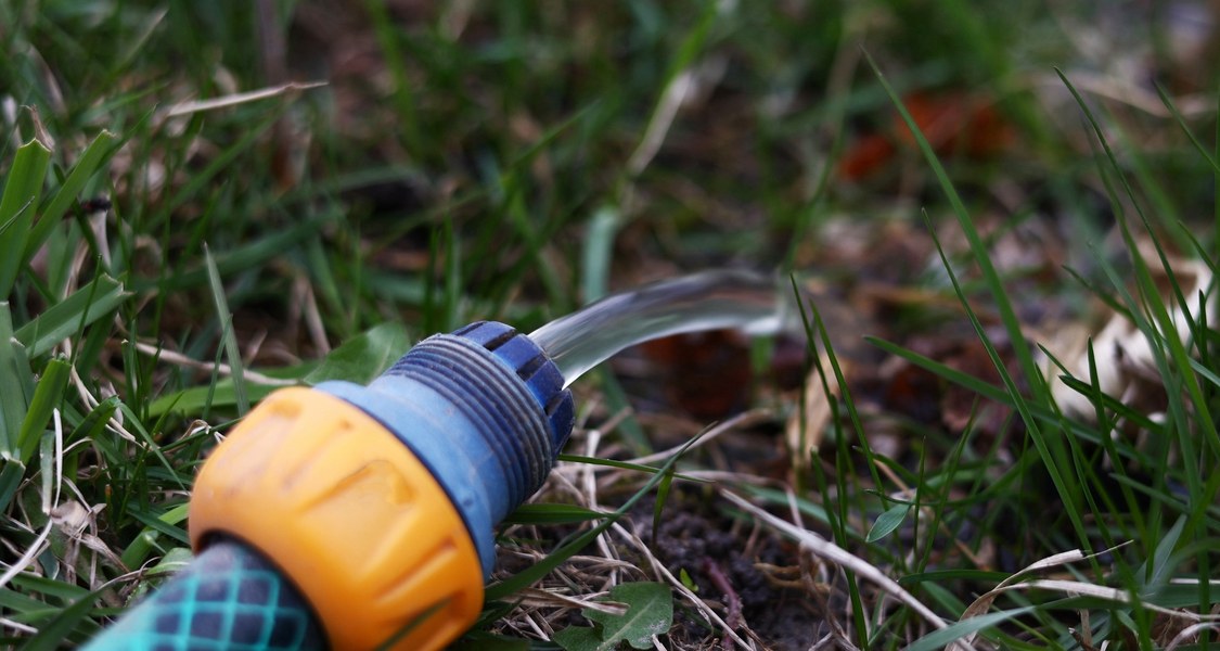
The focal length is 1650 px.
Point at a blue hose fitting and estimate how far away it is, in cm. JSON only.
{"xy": [474, 419], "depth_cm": 20.3}
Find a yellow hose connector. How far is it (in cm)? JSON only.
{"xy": [344, 522], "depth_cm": 19.0}
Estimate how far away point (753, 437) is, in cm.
29.7
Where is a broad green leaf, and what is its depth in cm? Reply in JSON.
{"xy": [71, 315], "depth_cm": 23.9}
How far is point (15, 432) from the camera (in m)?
0.222
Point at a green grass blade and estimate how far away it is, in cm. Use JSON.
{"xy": [227, 333], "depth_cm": 23.8}
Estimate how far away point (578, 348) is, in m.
0.245
